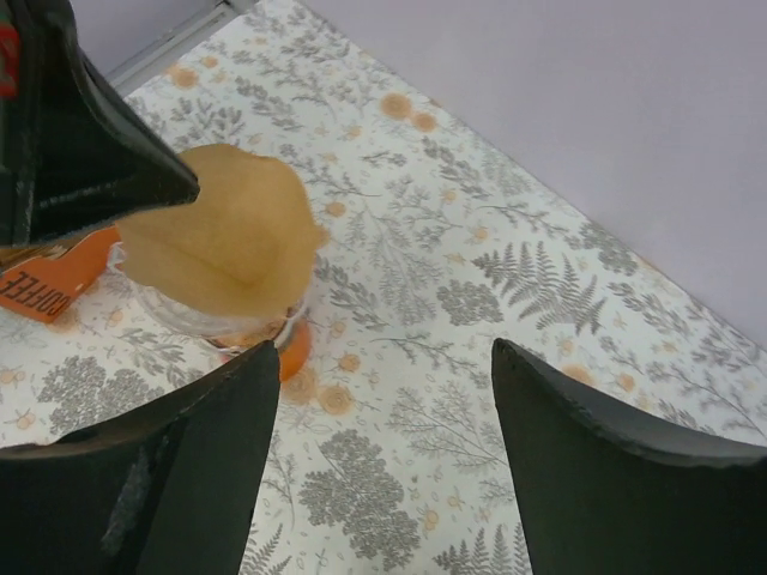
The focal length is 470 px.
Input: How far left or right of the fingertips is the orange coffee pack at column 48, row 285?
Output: Roughly 292 millimeters left.
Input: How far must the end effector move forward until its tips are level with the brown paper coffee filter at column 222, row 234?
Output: Approx. 128 millimeters.
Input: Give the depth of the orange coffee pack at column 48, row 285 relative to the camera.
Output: Approximately 402 millimeters.
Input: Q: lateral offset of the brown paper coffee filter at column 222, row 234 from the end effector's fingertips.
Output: 98 millimeters left to line up with the brown paper coffee filter at column 222, row 234.
